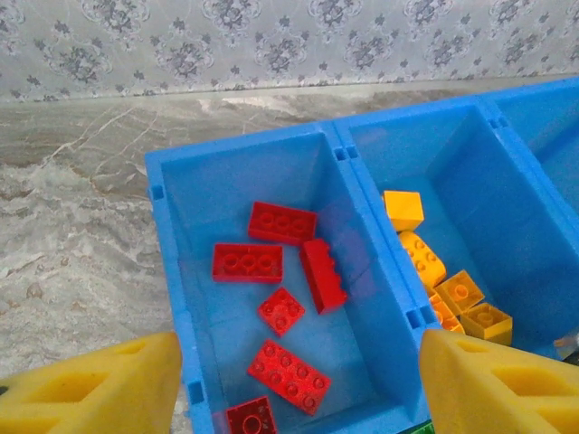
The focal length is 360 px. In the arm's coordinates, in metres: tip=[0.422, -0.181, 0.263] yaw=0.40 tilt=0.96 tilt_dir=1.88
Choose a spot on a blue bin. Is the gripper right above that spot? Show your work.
Blue bin: pixel (205, 185)
Where the gripper would land: (264, 392)
Error right in the image ~ -0.059 m
Error up in the image ~ 0.158 m
Image right, in the arm's axes = (cos(yaw), sin(yaw)) = (cos(0.40), sin(0.40)) = (0.921, 0.389)
Image up, in the arm's axes = (-sin(yaw), cos(yaw)) = (-0.389, 0.921)
Move = error right * image right + error up * image up = -0.059 * (0.921, 0.389) + 0.158 * (-0.389, 0.921) = (-0.116, 0.123) m
Target = tip + move = (0.422, -0.181) + (-0.116, 0.123) = (0.306, -0.058) m
Length of the move = sqrt((-0.116)**2 + 0.123**2) = 0.169 m
Lined up (within 0.02 m)? 0.169 >= 0.02, so no
